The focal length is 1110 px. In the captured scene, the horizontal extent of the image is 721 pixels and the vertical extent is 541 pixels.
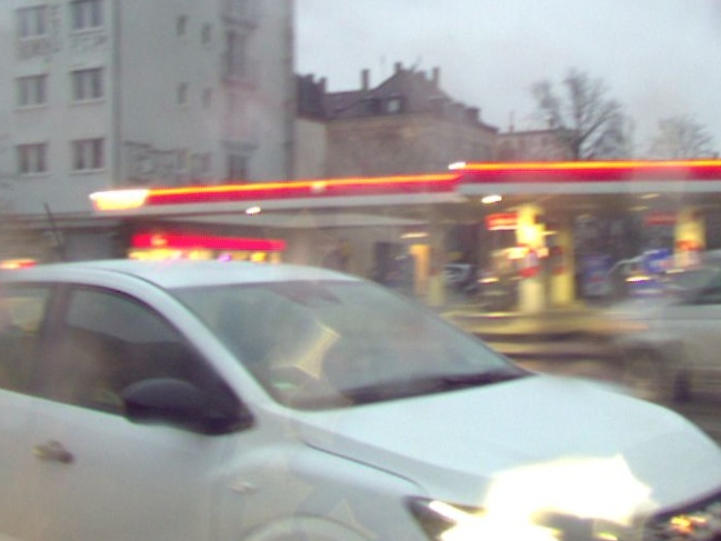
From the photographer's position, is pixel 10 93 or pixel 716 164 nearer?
pixel 716 164

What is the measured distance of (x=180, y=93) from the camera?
155 feet

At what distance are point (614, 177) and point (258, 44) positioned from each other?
2554 cm

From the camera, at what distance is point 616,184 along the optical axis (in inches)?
1224

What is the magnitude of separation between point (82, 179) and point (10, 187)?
153 inches

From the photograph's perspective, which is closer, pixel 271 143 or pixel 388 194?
pixel 388 194

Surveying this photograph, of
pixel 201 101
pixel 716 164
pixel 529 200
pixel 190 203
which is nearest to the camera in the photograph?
pixel 716 164

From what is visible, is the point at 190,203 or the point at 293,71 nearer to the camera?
the point at 190,203

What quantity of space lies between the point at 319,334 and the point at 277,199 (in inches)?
1324

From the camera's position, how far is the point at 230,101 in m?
52.0

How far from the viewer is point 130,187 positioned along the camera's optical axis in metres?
44.1

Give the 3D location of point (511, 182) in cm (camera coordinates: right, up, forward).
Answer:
(433, 246, 3161)

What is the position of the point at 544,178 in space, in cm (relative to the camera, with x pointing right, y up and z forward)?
(527, 256, 3140)

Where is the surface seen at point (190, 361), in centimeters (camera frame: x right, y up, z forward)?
(-79, -41, 517)

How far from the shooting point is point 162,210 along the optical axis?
133ft

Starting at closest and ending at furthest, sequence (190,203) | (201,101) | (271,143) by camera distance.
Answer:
(190,203), (201,101), (271,143)

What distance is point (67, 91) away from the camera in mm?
44964

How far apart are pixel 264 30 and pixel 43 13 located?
11.2 metres

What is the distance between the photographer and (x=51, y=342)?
441 centimetres

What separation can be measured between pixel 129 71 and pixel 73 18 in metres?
3.45

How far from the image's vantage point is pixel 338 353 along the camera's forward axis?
490 centimetres

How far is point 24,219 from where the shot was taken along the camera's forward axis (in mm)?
45980

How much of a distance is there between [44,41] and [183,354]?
43.3 metres
